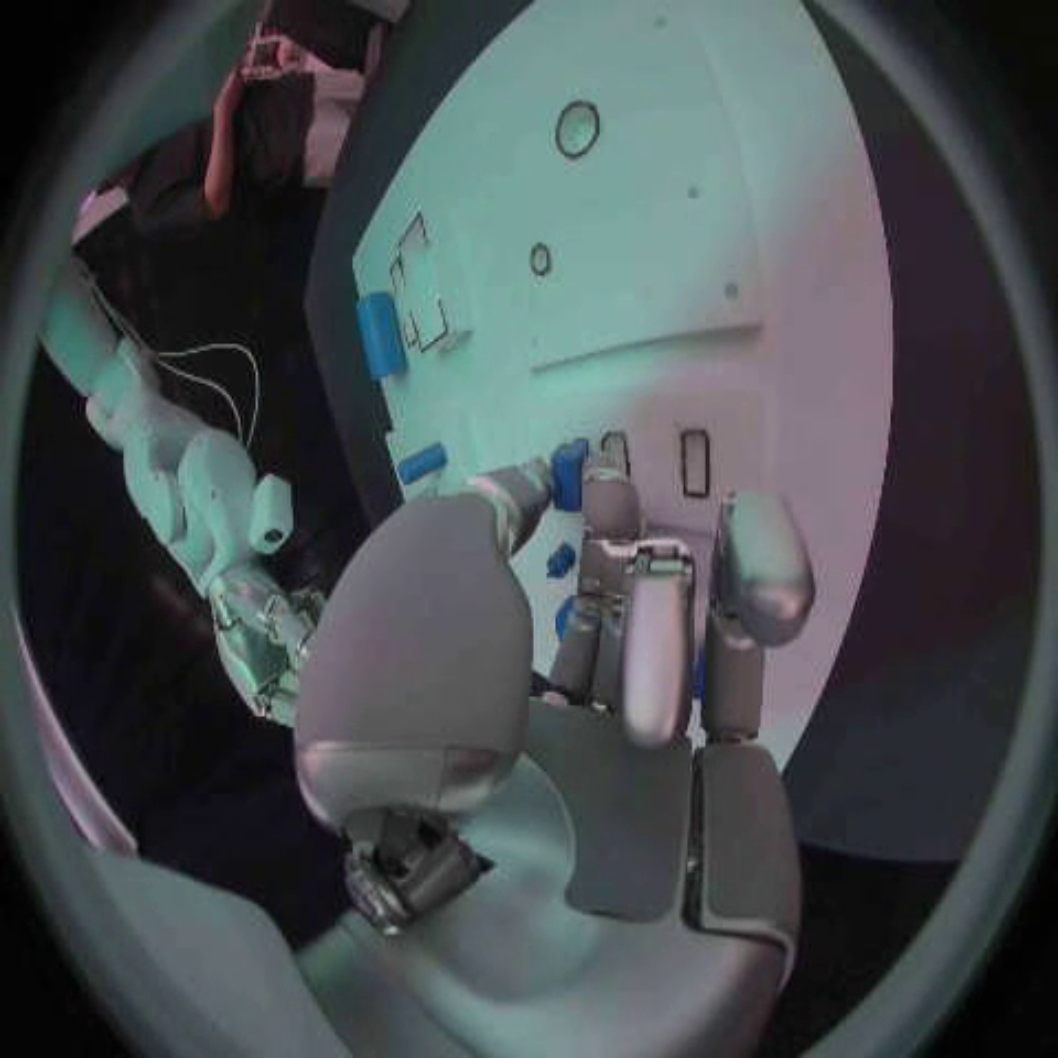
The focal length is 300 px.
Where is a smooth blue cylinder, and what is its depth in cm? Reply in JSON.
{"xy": [435, 457], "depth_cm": 20.1}
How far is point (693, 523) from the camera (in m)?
0.110
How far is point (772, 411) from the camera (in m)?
0.079
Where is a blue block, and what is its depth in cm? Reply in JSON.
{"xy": [380, 329], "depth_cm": 18.5}
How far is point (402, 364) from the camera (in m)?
0.204
